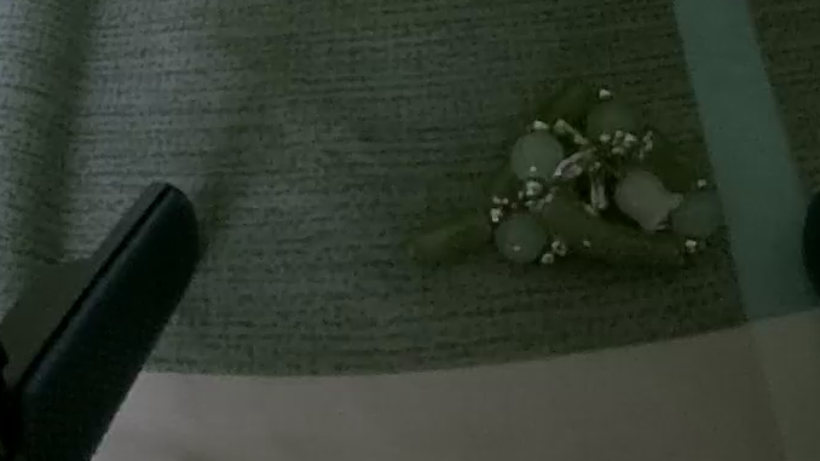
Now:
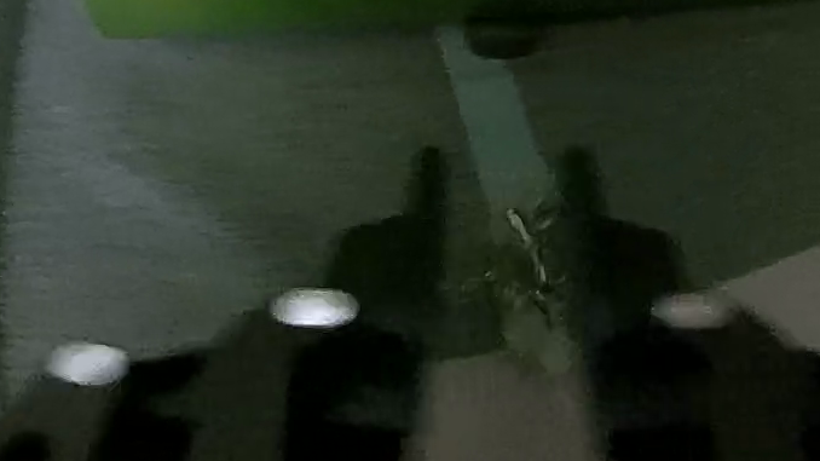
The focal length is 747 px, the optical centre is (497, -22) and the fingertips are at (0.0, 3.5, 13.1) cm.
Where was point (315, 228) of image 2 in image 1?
[471, 148]
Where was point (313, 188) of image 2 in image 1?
[474, 94]
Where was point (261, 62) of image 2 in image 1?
out of view
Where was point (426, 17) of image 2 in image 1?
out of view
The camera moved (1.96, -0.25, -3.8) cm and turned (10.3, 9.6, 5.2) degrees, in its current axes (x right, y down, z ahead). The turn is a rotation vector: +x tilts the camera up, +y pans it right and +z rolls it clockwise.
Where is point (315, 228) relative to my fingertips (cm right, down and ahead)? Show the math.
In image 1: (471, 148)
Lens distortion: too large to triangulate
Depth ≈ 15.3 cm
Right of the camera ≈ -4.0 cm
Down from the camera ≈ 5.4 cm
From the fingertips = (right, down, depth) − fingertips = (-4.0, 5.4, 15.3) − (0.0, 3.5, 13.1) = (-4.0, 1.9, 2.2) cm
Is that point where the fingertips would close? no
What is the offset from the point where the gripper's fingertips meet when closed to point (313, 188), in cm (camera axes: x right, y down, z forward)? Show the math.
In image 1: (474, 94)
Lens distortion: too large to triangulate
Depth ≈ 16.0 cm
Right of the camera ≈ -4.1 cm
Down from the camera ≈ 4.7 cm
From the fingertips = (right, down, depth) − fingertips = (-4.1, 4.7, 16.0) − (0.0, 3.5, 13.1) = (-4.1, 1.2, 2.9) cm
Is that point where the fingertips would close? no
